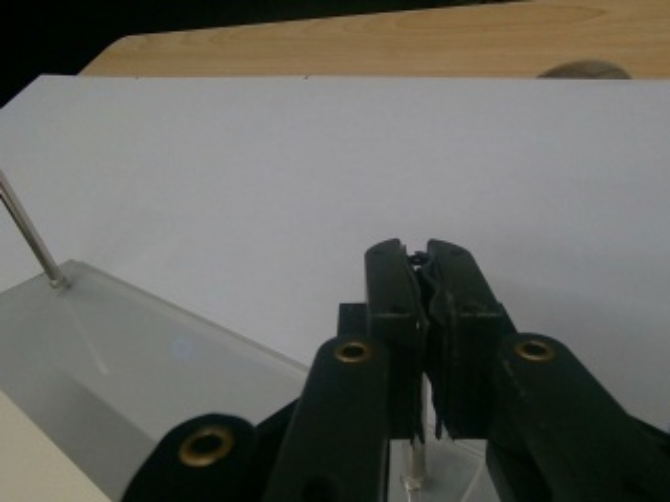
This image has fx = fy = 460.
Where along the depth axis is the surface at (225, 293), counting from the camera?
[1] 206 mm
[2] 136 mm
1
Where along the depth axis is the surface at (555, 55), counting from the camera?
[1] 348 mm
[2] 237 mm
2
Where along the depth axis is the surface at (319, 38), counting from the camera?
[1] 357 mm
[2] 137 mm
[3] 221 mm
[4] 575 mm
1
Where along the depth axis is the surface at (262, 199), counting from the camera?
[1] 61 mm
[2] 234 mm
[3] 31 mm
[4] 120 mm
2
Where along the depth axis is the surface at (432, 375), counting from the camera?
[1] 85 mm
[2] 39 mm
1
